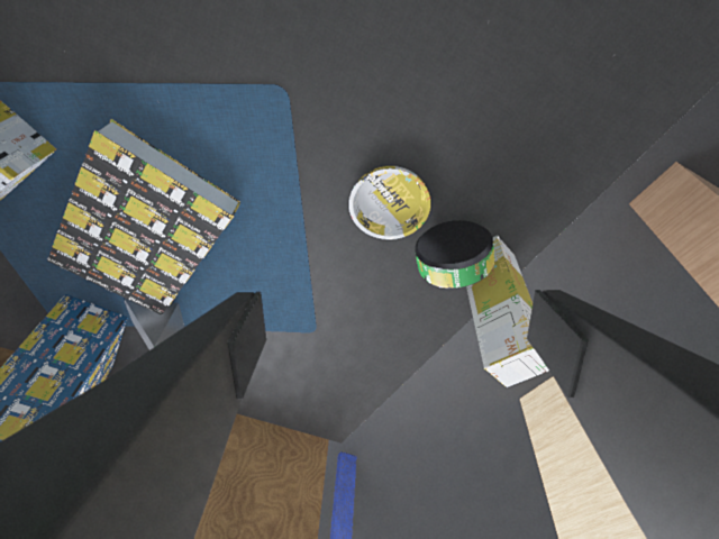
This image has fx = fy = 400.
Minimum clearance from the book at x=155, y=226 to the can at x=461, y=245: 20.7 cm
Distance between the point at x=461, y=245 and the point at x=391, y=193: 9.7 cm
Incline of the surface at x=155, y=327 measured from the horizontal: 90°
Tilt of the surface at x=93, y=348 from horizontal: 90°
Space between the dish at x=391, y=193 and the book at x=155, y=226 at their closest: 12.9 cm
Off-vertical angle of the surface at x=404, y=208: 90°
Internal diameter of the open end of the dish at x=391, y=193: 8.2 cm
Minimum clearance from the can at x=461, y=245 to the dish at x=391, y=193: 0.9 cm
